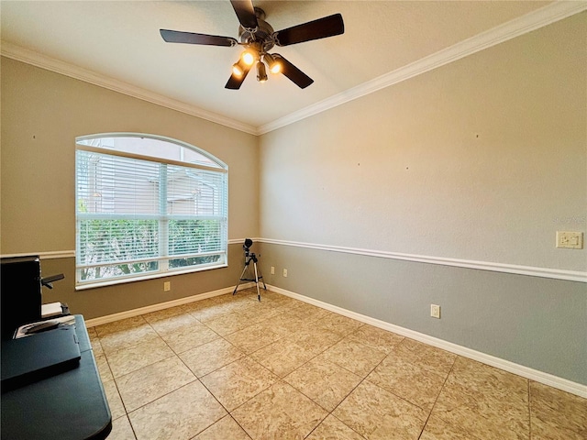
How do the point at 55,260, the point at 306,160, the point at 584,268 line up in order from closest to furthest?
the point at 584,268
the point at 55,260
the point at 306,160

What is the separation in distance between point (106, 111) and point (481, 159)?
3884mm

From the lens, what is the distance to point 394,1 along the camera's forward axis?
5.58 feet

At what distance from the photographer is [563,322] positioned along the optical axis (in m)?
1.75

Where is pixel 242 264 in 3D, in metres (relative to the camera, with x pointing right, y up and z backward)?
(-0.87, -0.76, -4.01)

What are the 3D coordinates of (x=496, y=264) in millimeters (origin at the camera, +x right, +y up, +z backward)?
(1718, -376, -1996)

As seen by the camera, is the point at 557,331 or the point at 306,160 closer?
the point at 557,331

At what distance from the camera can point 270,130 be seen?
3.98 metres

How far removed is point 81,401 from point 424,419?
5.94 feet

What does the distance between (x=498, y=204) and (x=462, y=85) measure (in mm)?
1122

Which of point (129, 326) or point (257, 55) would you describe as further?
point (129, 326)

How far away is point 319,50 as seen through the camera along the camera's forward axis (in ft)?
7.23

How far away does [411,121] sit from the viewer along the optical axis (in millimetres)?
2457

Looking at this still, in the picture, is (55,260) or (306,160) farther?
(306,160)

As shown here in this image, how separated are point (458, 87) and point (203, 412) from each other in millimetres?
3303

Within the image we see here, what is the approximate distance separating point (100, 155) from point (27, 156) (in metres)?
0.57

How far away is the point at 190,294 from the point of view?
3.41m

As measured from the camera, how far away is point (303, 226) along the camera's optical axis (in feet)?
11.6

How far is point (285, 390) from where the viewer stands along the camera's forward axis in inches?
68.2

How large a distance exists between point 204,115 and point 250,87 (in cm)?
102

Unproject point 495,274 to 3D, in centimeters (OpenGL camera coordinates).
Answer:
(172, -46, -201)

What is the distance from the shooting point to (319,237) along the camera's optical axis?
332cm

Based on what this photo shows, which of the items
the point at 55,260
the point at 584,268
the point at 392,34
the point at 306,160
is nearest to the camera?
the point at 584,268
